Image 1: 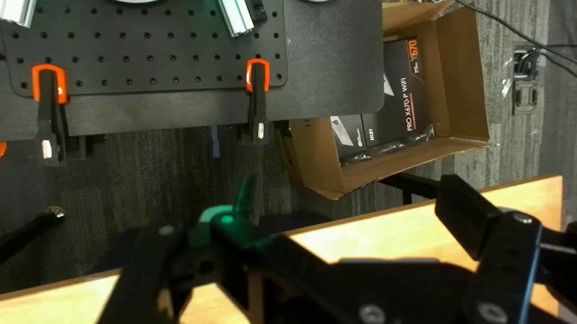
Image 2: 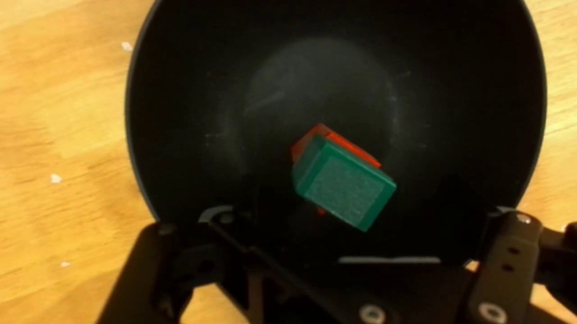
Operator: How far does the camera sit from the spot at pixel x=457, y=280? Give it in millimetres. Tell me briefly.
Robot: 88 millimetres from the camera.
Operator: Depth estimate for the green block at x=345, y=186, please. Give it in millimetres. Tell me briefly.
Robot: 137 millimetres.
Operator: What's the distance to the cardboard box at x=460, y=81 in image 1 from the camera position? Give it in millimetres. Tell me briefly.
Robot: Close to 926 millimetres.
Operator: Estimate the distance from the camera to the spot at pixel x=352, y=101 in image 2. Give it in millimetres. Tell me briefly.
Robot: Roughly 194 millimetres.
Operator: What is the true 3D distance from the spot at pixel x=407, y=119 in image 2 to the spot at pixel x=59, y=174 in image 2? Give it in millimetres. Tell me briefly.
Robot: 212 millimetres
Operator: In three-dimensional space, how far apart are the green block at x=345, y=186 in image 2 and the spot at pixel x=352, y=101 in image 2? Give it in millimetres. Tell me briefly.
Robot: Around 75 millimetres, point to point.
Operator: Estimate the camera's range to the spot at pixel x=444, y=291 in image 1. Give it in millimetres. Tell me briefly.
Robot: Looks like 84 millimetres.
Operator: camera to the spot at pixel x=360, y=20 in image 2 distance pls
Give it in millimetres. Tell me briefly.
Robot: Estimated at 177 millimetres.
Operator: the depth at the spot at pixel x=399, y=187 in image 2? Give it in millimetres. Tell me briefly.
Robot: Roughly 196 millimetres from the viewpoint.
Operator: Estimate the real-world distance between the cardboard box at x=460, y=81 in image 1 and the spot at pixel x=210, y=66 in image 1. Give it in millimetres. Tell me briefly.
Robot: 784 millimetres or so.
